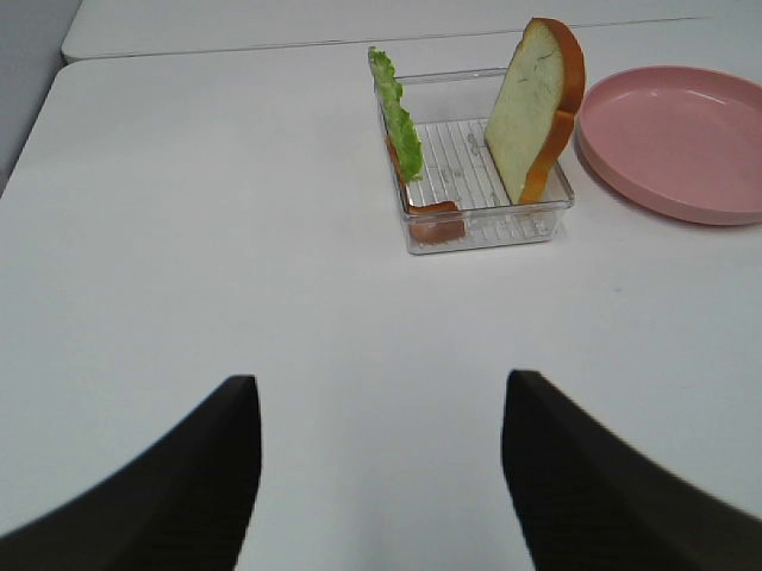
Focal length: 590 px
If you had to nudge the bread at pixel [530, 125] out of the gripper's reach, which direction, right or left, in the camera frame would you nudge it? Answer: right
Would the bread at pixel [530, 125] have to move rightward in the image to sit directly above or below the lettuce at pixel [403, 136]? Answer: no
